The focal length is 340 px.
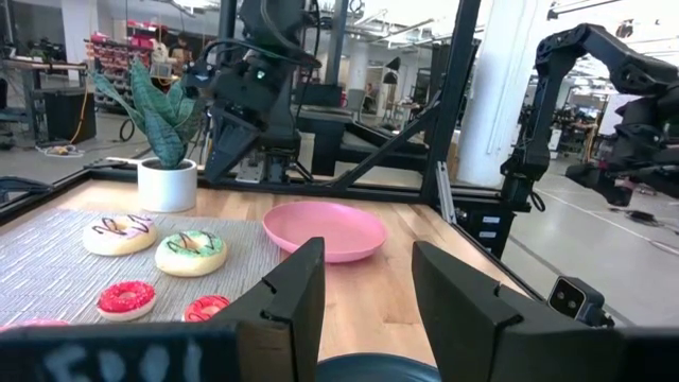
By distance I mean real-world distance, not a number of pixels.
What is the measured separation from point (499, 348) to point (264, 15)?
366 millimetres

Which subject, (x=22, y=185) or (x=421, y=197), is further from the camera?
(x=421, y=197)

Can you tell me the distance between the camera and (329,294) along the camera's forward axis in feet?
1.327

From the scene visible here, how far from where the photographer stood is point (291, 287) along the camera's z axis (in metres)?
0.071

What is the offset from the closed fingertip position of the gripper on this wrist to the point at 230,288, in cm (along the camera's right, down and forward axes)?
(-13.7, 8.7, 27.9)

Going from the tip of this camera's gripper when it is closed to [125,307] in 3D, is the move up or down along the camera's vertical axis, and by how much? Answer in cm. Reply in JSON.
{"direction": "down", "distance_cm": 8.7}

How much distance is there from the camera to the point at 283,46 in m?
0.371

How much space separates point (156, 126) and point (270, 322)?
23.87 inches

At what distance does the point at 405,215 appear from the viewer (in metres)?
0.700

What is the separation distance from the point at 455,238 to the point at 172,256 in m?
0.467

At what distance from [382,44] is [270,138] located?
3.630 m

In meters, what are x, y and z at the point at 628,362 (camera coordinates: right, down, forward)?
(0.032, 0.019, 0.038)

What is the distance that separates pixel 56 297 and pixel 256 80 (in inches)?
11.71

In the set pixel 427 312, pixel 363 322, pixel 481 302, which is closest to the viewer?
pixel 481 302

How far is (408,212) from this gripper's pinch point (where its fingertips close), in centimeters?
62.8

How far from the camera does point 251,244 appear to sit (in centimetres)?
48.5

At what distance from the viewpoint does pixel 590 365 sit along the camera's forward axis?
0.043 m

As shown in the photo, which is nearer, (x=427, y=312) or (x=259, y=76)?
(x=427, y=312)

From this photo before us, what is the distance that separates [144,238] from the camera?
43.8 centimetres

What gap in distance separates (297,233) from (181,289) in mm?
203

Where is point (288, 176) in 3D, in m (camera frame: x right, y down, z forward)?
(-0.122, -0.040, 0.774)

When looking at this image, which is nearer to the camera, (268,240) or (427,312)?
(427,312)

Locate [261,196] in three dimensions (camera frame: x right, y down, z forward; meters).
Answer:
(-0.166, 0.005, 0.707)

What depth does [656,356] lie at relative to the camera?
1.46 inches

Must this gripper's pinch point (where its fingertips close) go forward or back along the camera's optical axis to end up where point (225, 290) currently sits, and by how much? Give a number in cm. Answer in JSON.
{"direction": "forward", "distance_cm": 27.5}

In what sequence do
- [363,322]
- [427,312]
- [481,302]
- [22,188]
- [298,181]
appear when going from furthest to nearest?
[298,181] → [22,188] → [363,322] → [427,312] → [481,302]

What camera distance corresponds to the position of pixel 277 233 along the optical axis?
518 millimetres
